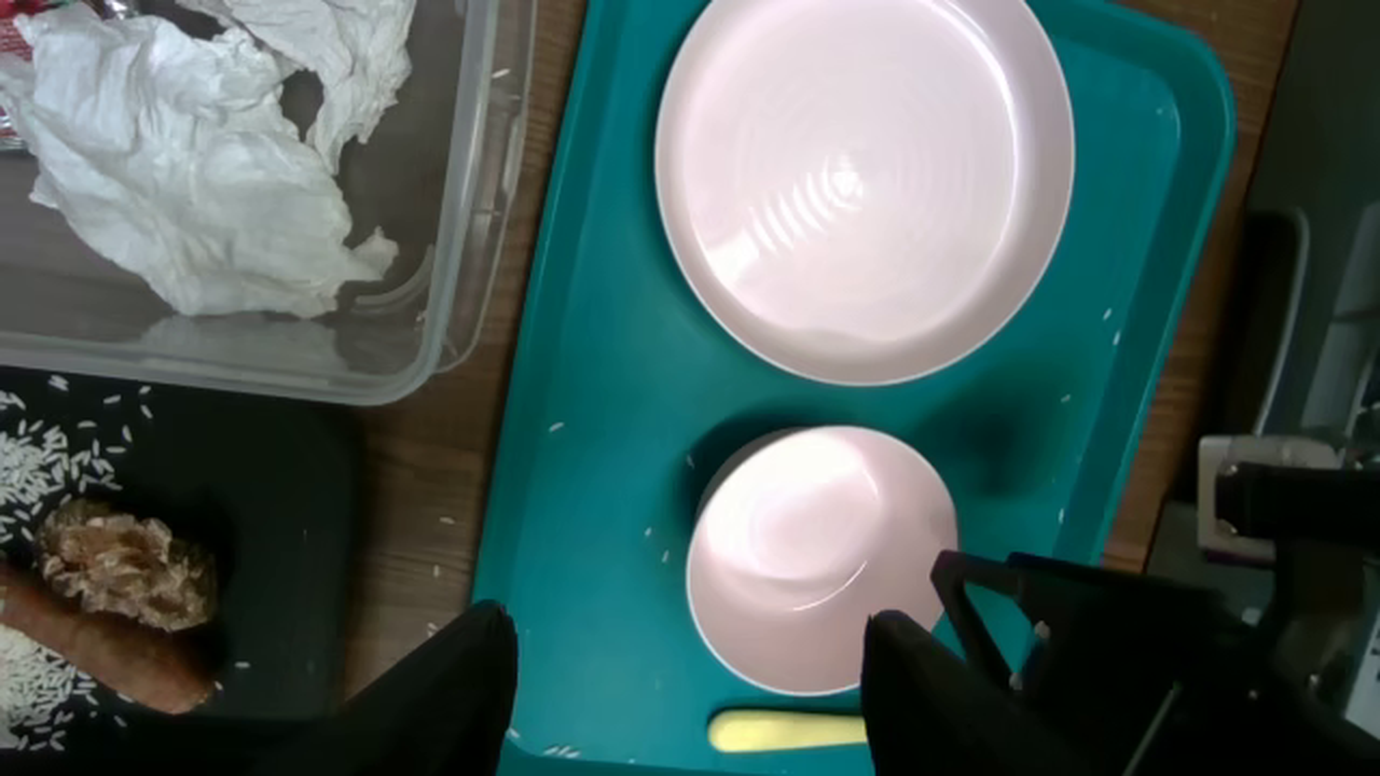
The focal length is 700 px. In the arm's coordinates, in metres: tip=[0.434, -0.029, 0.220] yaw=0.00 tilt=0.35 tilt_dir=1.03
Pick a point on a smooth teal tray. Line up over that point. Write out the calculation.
Smooth teal tray: pixel (643, 397)
Going straight down, the gripper lands at: (595, 387)
Gap right in the picture: about 0.021 m
Gap up in the picture: about -0.004 m
Picture right, in the arm's axes = (cos(yaw), sin(yaw)) = (cos(0.00), sin(0.00)) = (1.000, 0.000)
Picture up, in the arm's axes = (-sin(yaw), cos(yaw)) = (0.000, 1.000)
Move = gap right * picture right + gap up * picture up = 0.021 * (1.000, 0.000) + (-0.004) * (0.000, 1.000) = (0.021, -0.004) m
Goal = tip + move = (0.434, -0.029) + (0.021, -0.004) = (0.455, -0.033) m
Distance to move = sqrt(0.021^2 + (-0.004)^2) = 0.021 m
Lined up already (within 0.02 m)? 0.021 >= 0.02, so no
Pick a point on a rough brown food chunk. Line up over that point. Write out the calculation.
Rough brown food chunk: pixel (117, 563)
Going straight down, the gripper lands at: (595, 387)
Gap right in the picture: about -0.186 m
Gap up in the picture: about -0.064 m
Picture right, in the arm's axes = (cos(yaw), sin(yaw)) = (cos(0.00), sin(0.00)) = (1.000, 0.000)
Picture up, in the arm's axes = (-sin(yaw), cos(yaw)) = (0.000, 1.000)
Move = gap right * picture right + gap up * picture up = -0.186 * (1.000, 0.000) + (-0.064) * (0.000, 1.000) = (-0.186, -0.064) m
Goal = tip + move = (0.434, -0.029) + (-0.186, -0.064) = (0.248, -0.093) m
Distance to move = sqrt((-0.186)^2 + (-0.064)^2) = 0.197 m
Lined up already (within 0.02 m)? 0.197 >= 0.02, so no
